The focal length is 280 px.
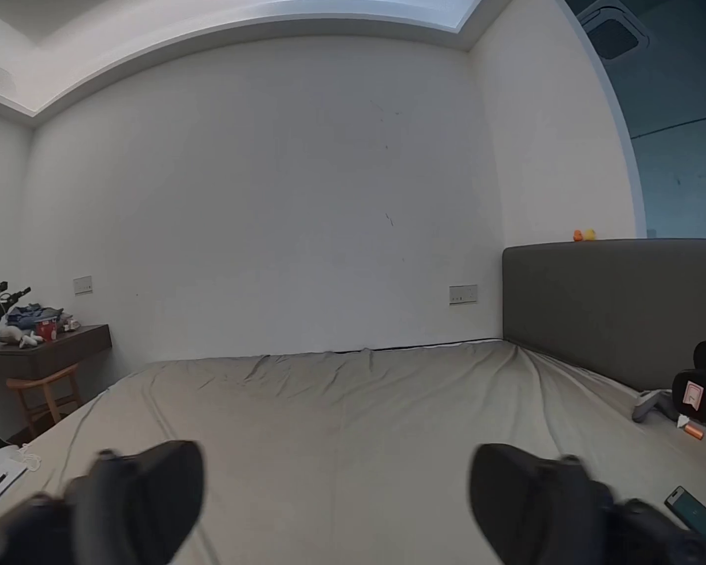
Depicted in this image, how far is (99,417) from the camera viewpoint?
601mm

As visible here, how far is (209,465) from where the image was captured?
1.585 ft

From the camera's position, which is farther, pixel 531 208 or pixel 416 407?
pixel 531 208

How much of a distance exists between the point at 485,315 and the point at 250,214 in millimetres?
1328

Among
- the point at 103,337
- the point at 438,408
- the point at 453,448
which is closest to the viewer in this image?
the point at 453,448

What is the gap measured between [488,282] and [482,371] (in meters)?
0.621

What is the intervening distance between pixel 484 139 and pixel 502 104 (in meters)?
0.241

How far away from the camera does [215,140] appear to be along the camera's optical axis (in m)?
1.219

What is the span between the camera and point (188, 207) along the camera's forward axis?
1218 millimetres

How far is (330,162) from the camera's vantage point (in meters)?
1.304

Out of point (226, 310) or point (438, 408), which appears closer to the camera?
point (438, 408)

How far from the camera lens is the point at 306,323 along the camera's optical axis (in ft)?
4.329

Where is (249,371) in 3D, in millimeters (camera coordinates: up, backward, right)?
(-372, -1089, -438)

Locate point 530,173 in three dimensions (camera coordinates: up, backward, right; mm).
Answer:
(556, -1154, 871)

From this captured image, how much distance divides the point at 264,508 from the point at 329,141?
144.6 centimetres

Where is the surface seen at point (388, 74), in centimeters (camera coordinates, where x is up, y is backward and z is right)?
(118.3, -132.0, 21.0)

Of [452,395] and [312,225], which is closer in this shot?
[452,395]

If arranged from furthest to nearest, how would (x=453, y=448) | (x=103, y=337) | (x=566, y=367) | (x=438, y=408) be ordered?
(x=103, y=337), (x=566, y=367), (x=438, y=408), (x=453, y=448)

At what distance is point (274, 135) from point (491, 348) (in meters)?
1.497

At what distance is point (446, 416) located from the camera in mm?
684

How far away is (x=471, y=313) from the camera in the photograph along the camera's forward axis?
1.428 metres

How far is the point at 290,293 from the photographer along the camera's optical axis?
1.305 meters

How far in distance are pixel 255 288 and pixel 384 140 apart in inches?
38.68
